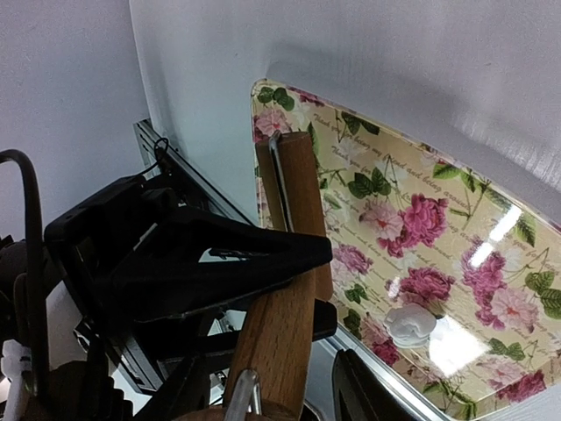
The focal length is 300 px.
### Checking alignment with the floral tray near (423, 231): does the arm go left or right?
Right

### What's the approach-axis offset to the floral tray from the fingertips in inches?
Approx. 3.5 inches

